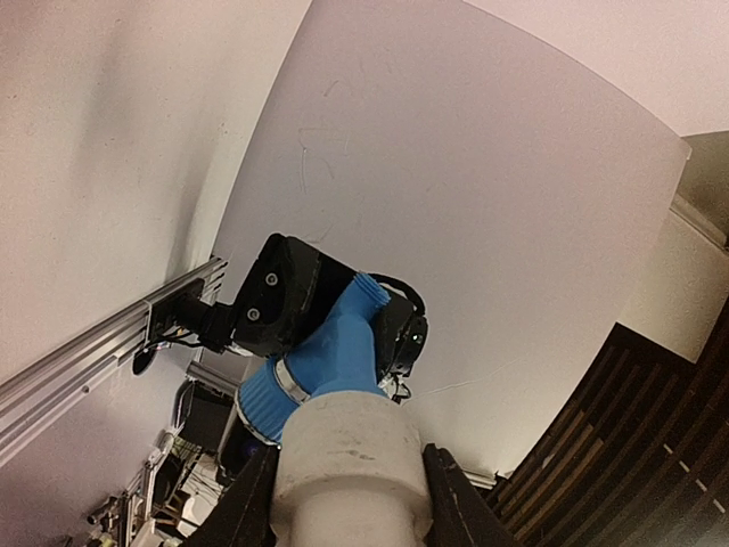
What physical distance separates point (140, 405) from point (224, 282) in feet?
1.12

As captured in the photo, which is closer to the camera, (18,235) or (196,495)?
(18,235)

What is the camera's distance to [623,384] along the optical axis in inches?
71.62

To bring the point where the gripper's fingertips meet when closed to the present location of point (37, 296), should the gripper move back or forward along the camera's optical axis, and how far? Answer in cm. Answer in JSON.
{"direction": "forward", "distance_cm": 21.7}

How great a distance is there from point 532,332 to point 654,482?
138.1 cm

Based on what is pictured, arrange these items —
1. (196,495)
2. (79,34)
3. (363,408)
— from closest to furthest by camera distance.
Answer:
1. (363,408)
2. (79,34)
3. (196,495)

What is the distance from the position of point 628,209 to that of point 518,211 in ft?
0.95

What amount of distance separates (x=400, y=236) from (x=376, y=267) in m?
0.08

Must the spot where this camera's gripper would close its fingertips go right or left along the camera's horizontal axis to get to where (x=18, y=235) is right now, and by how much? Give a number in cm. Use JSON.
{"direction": "left", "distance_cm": 30.5}

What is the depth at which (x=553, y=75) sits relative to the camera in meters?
0.70

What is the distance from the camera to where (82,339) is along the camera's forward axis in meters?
0.42

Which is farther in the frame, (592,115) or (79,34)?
(592,115)

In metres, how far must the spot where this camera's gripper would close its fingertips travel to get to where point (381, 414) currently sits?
0.02

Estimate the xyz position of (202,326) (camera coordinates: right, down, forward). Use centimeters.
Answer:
(-28.2, 11.0, 67.4)

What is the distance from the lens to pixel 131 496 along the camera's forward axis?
0.70m

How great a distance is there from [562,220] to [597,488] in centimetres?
178.5

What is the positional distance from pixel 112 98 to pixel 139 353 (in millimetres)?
447

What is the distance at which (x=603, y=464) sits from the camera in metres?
1.67

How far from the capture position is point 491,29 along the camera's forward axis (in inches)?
27.30

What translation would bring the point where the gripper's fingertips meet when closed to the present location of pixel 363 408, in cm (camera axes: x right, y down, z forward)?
(0.2, -1.6, 0.1)

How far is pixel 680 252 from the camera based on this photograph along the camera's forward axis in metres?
1.23

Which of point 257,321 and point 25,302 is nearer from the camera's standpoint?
point 257,321

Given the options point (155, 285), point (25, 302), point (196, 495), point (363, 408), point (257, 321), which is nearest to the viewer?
point (363, 408)

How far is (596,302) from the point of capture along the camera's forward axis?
2.657ft

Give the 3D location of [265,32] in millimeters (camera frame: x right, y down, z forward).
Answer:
(-153, -402, 573)

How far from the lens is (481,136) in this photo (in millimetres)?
753

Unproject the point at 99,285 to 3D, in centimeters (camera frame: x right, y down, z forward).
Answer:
(-33.3, 2.4, 43.1)
